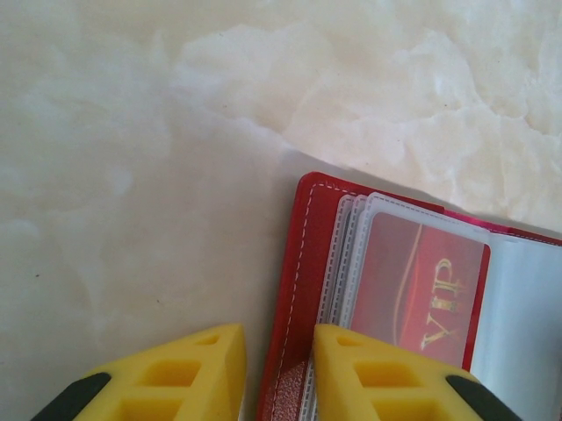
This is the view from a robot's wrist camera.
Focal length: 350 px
(1) the move, not forward, that aims the claw at the red VIP credit card (centimetres)? Leave out the unit. Positive means right and up.
Solution: 4.5, 0.8
(2) how far forward must the claw go to be level with the red VIP credit card
In centimetres, please. Leave out the unit.
Solution: 1.8
